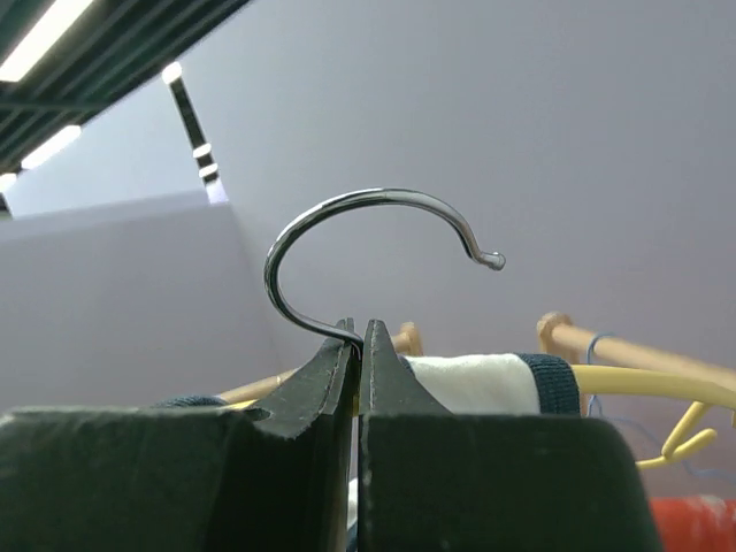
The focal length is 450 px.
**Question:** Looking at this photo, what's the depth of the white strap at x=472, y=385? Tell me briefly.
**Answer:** It's 14.9 cm away.

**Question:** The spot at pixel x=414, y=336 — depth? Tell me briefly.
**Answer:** Maybe 70.7 cm.

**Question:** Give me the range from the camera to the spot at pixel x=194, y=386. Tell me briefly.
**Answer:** Maybe 93.7 cm.

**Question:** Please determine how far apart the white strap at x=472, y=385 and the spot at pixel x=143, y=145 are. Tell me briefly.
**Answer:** roughly 115.5 cm

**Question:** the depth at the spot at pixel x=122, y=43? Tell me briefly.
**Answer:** 258.5 cm, roughly.

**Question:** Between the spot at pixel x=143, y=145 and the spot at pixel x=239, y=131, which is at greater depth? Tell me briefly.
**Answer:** I think the spot at pixel x=143, y=145.

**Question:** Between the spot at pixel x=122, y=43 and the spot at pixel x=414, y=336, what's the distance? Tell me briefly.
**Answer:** Looks like 281.8 cm.

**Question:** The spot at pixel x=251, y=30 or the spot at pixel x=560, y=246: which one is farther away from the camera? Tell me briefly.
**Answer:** I think the spot at pixel x=251, y=30.

